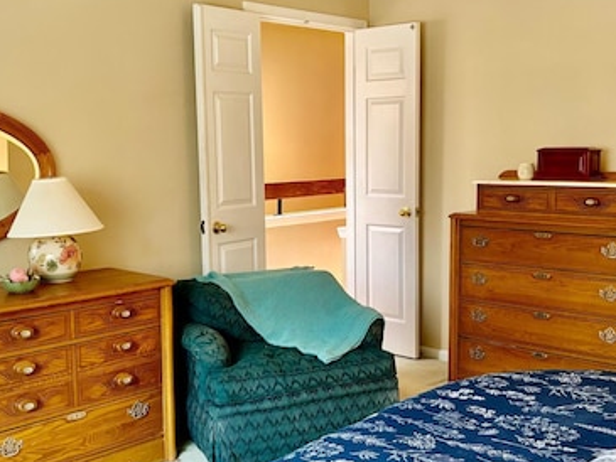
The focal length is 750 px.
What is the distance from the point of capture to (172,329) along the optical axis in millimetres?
3578

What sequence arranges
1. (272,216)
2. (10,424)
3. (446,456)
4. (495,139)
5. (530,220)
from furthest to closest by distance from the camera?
1. (272,216)
2. (495,139)
3. (530,220)
4. (10,424)
5. (446,456)

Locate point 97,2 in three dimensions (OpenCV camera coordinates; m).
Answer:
(-1.04, -1.13, 3.73)

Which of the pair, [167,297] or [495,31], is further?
[495,31]

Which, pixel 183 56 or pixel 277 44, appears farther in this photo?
pixel 277 44

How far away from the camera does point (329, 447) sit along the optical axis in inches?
72.0

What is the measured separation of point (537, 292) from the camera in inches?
155

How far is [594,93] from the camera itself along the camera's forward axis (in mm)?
4222

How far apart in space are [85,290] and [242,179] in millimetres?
1422

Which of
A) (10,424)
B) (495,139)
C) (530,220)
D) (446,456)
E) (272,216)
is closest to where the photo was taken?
(446,456)

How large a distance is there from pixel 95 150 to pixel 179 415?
139 cm

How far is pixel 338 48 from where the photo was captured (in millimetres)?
6919

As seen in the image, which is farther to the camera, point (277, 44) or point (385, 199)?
point (277, 44)

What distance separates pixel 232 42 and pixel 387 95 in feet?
3.93

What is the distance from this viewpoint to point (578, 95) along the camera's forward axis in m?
4.29

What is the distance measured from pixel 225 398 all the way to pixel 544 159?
2304 mm

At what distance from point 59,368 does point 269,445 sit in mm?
960

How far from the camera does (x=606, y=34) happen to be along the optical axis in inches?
163

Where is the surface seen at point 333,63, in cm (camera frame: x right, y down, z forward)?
(23, -154, 690)

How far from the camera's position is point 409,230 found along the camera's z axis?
16.2ft

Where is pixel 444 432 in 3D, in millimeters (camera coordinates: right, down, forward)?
(349, 514, 1899)

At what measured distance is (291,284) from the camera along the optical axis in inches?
150

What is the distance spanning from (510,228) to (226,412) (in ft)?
5.98
